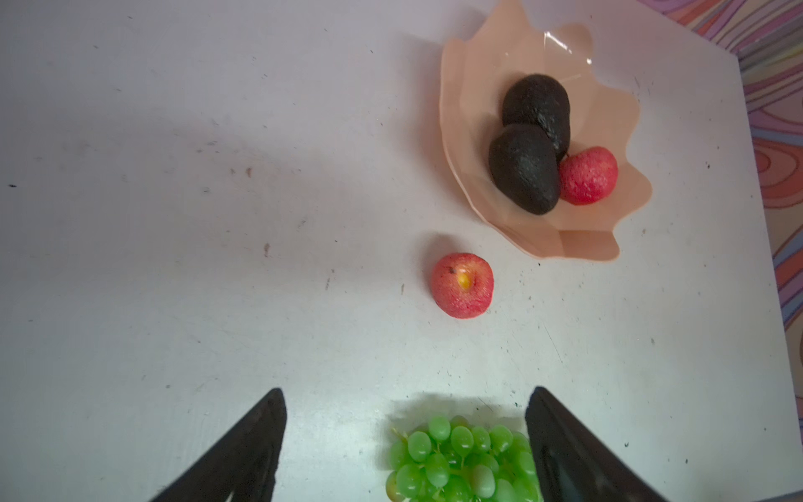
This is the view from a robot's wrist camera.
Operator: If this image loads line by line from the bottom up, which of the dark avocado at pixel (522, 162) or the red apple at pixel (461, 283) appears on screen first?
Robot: the red apple
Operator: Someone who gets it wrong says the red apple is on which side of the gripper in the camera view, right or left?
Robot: left
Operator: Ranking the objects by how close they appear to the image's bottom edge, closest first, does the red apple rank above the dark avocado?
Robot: yes
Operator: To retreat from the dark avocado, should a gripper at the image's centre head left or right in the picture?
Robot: left
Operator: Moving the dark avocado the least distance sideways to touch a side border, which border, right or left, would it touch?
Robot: right
